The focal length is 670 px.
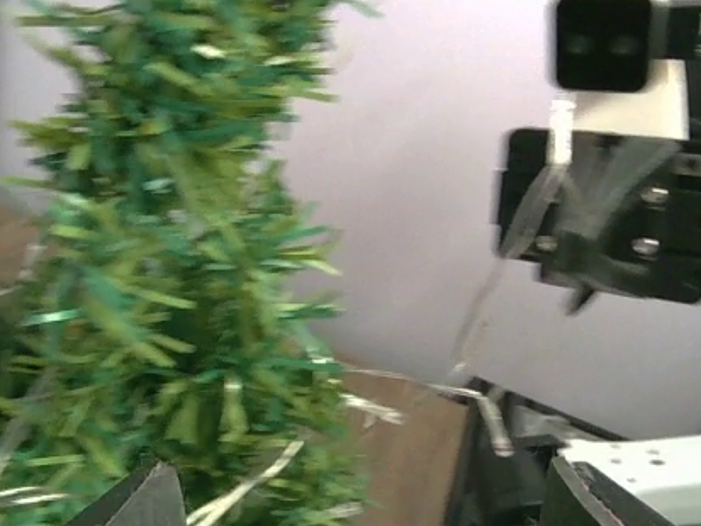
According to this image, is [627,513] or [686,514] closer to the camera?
[627,513]

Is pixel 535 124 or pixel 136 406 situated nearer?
pixel 136 406

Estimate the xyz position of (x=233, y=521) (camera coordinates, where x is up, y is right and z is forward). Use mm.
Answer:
(-75, -34, 193)

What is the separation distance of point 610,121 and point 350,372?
1.762 feet

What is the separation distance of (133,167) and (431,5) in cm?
60.7

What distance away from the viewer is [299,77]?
14.6 centimetres

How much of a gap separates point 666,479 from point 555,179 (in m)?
0.311

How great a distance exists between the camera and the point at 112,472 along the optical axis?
155 millimetres

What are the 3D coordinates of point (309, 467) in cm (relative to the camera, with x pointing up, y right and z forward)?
(-6.0, -1.2, 19.5)

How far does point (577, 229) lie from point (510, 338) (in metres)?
0.605

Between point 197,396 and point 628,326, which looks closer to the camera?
point 197,396

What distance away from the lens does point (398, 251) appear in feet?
2.626

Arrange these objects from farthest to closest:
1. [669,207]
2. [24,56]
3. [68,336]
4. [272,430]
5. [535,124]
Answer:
[24,56] → [535,124] → [669,207] → [272,430] → [68,336]

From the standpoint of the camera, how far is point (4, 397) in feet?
0.525

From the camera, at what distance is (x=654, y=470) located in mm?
470

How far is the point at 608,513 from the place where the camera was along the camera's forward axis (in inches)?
2.99

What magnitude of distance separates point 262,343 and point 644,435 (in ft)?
2.557

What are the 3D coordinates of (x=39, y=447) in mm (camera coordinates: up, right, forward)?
(-43, -72, 154)

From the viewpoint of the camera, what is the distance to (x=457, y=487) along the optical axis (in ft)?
2.149

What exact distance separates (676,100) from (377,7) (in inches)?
19.12

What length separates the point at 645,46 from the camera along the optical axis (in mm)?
260

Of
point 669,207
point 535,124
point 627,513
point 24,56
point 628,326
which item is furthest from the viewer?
point 24,56

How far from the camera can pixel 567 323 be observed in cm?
78.5
